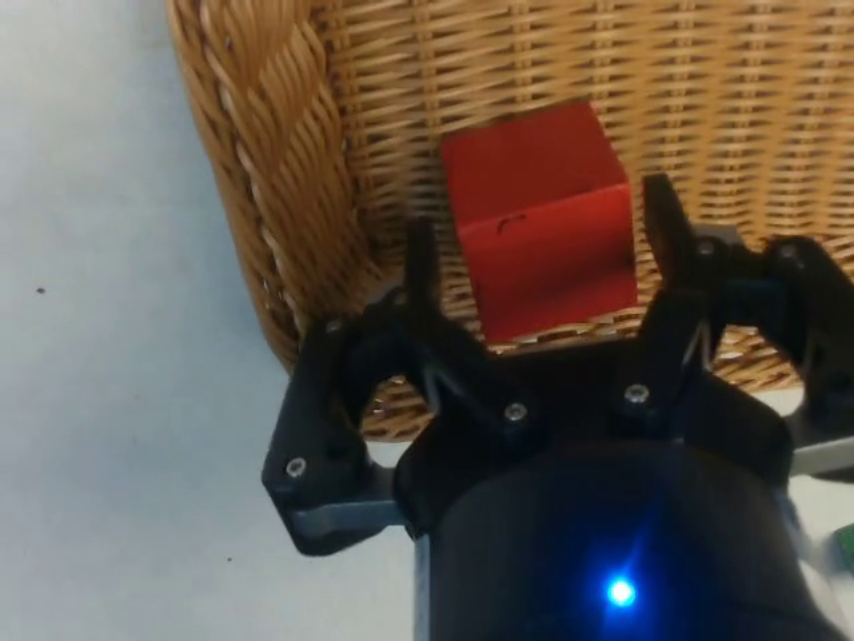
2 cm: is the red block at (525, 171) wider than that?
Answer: Yes.
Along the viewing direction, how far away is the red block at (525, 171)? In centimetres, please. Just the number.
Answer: 23.9
